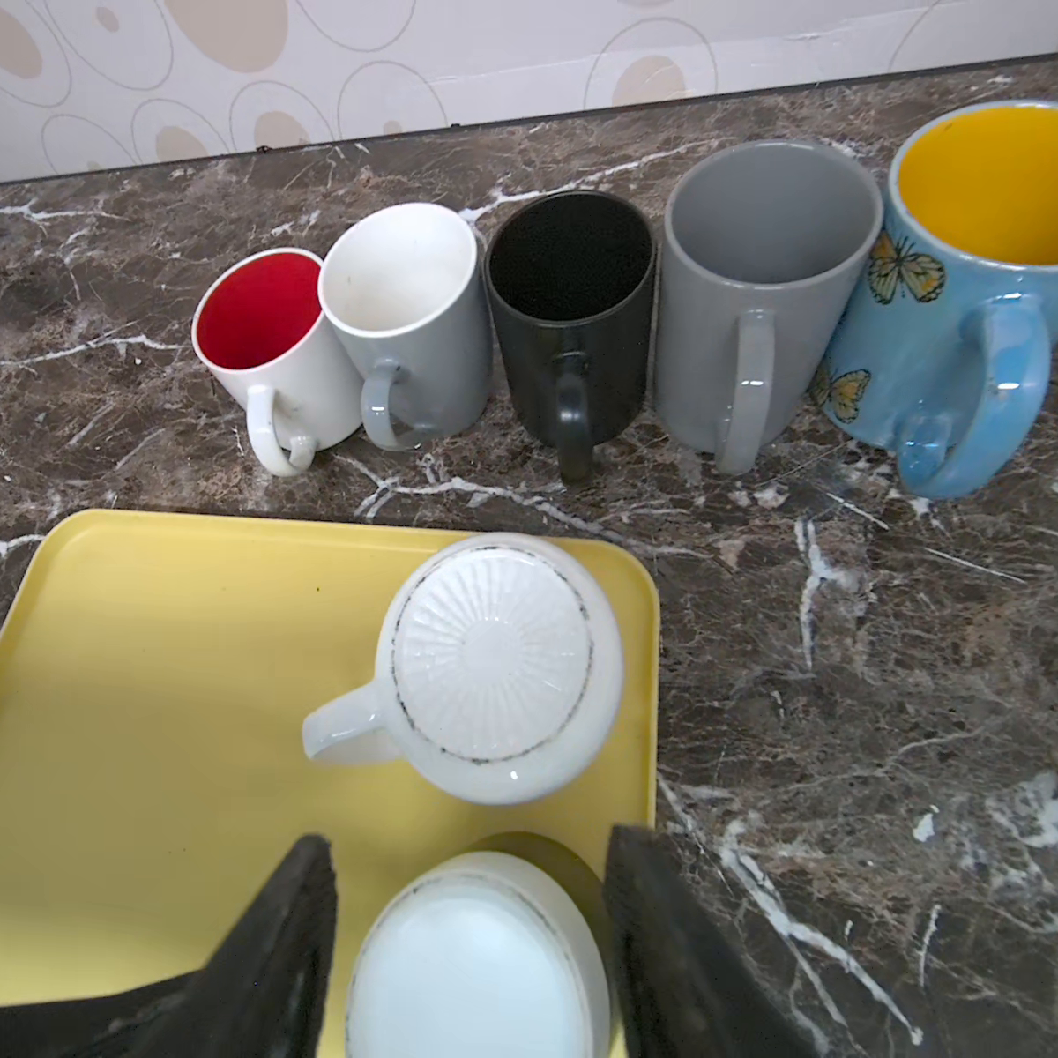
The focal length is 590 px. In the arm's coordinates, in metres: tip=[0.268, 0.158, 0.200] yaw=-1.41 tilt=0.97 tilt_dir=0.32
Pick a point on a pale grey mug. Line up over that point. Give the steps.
Pale grey mug: pixel (775, 211)
Where the gripper would land: (543, 859)
Offset right in the picture ≈ 0.122 m
Offset up in the picture ≈ 0.241 m
Picture right, in the arm's axes = (cos(yaw), sin(yaw)) = (cos(-1.41), sin(-1.41)) = (0.160, -0.987)
Picture up, in the arm's axes = (-sin(yaw), cos(yaw)) = (0.987, 0.160)
Move = offset right × picture right + offset up × picture up = 0.122 × (0.160, -0.987) + 0.241 × (0.987, 0.160) = (0.257, -0.082) m
Target = tip + move = (0.268, 0.158) + (0.257, -0.082) = (0.525, 0.076) m
Distance to move = √(0.257² + (-0.082)²) = 0.270 m
Lined up before the move (within 0.02 m)? 0.270 ≥ 0.02, so no
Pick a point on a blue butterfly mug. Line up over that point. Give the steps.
Blue butterfly mug: pixel (1028, 192)
Where the gripper would land: (543, 859)
Offset right in the picture ≈ 0.216 m
Offset up in the picture ≈ 0.224 m
Picture right, in the arm's axes = (cos(yaw), sin(yaw)) = (cos(-1.41), sin(-1.41)) = (0.160, -0.987)
Picture up, in the arm's axes = (-sin(yaw), cos(yaw)) = (0.987, 0.160)
Move = offset right × picture right + offset up × picture up = 0.216 × (0.160, -0.987) + 0.224 × (0.987, 0.160) = (0.256, -0.177) m
Target = tip + move = (0.268, 0.158) + (0.256, -0.177) = (0.524, -0.019) m
Distance to move = √(0.256² + (-0.177)²) = 0.311 m
Lined up before the move (within 0.02 m)? 0.311 ≥ 0.02, so no
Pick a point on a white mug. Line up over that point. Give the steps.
White mug: pixel (264, 339)
Where the gripper would land: (543, 859)
Offset right in the picture ≈ -0.158 m
Offset up in the picture ≈ 0.267 m
Picture right, in the arm's axes = (cos(yaw), sin(yaw)) = (cos(-1.41), sin(-1.41)) = (0.160, -0.987)
Picture up, in the arm's axes = (-sin(yaw), cos(yaw)) = (0.987, 0.160)
Move = offset right × picture right + offset up × picture up = -0.158 × (0.160, -0.987) + 0.267 × (0.987, 0.160) = (0.238, 0.199) m
Target = tip + move = (0.268, 0.158) + (0.238, 0.199) = (0.506, 0.357) m
Distance to move = √(0.238² + 0.199²) = 0.310 m
Lined up before the move (within 0.02 m)? 0.310 ≥ 0.02, so no
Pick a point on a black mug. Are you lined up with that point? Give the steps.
Black mug: pixel (569, 262)
Where the gripper would land: (543, 859)
Offset right in the picture ≈ 0.030 m
Offset up in the picture ≈ 0.262 m
Picture right, in the arm's axes = (cos(yaw), sin(yaw)) = (cos(-1.41), sin(-1.41)) = (0.160, -0.987)
Picture up, in the arm's axes = (-sin(yaw), cos(yaw)) = (0.987, 0.160)
Move = offset right × picture right + offset up × picture up = 0.030 × (0.160, -0.987) + 0.262 × (0.987, 0.160) = (0.263, 0.012) m
Target = tip + move = (0.268, 0.158) + (0.263, 0.012) = (0.531, 0.170) m
Distance to move = √(0.263² + 0.012²) = 0.263 m
Lined up (within 0.02 m)? 0.263 ≥ 0.02, so no
